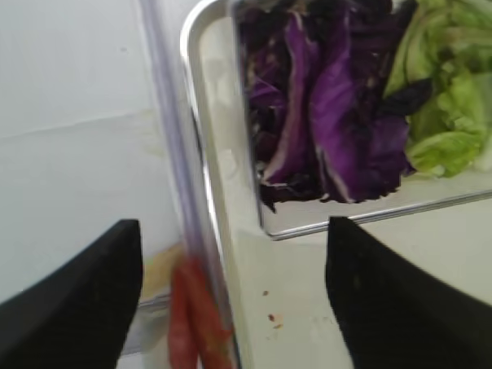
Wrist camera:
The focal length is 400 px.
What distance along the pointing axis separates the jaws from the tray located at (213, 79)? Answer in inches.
I'd say 5.8 in.

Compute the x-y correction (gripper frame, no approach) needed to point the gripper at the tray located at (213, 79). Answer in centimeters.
Move the gripper 1.1 cm to the left and 2.3 cm up.

